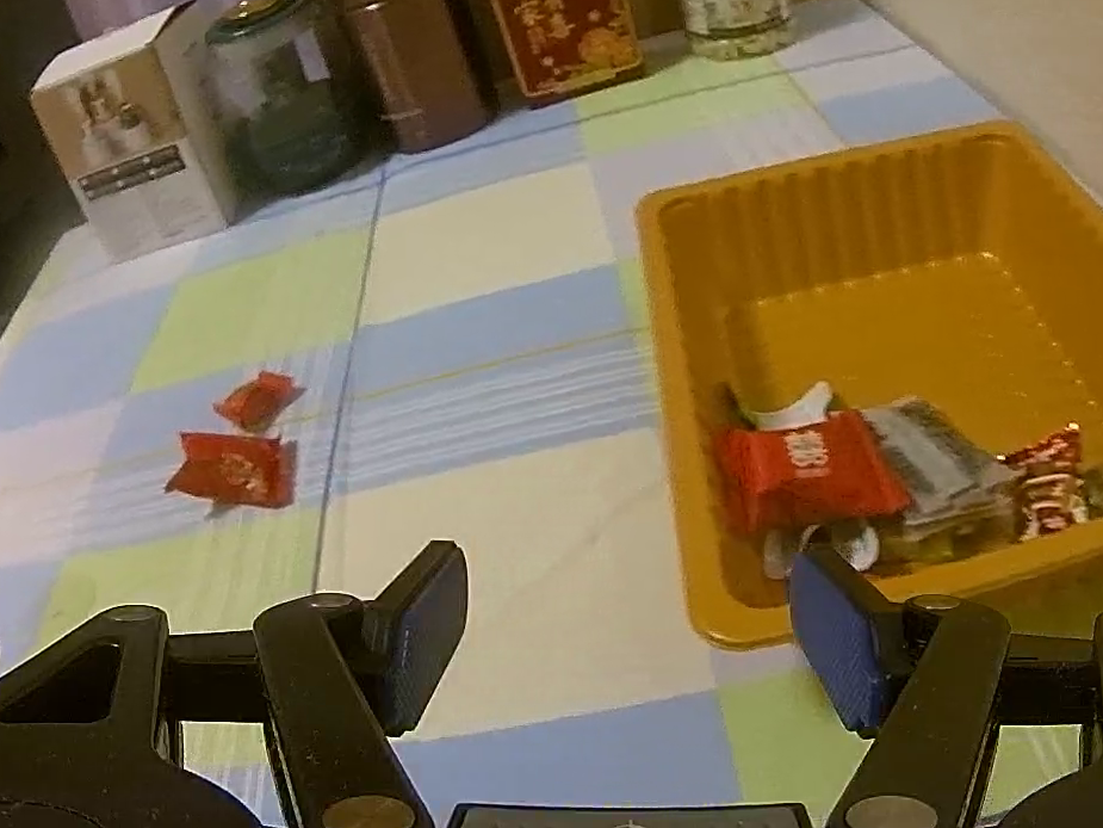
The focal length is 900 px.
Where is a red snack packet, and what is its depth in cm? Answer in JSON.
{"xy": [825, 471], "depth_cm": 31.1}
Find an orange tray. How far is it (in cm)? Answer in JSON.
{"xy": [945, 267], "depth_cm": 46.1}
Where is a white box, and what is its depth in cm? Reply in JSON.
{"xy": [124, 111], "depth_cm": 64.2}
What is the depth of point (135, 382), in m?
0.566
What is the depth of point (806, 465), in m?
0.310
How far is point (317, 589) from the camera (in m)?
0.391
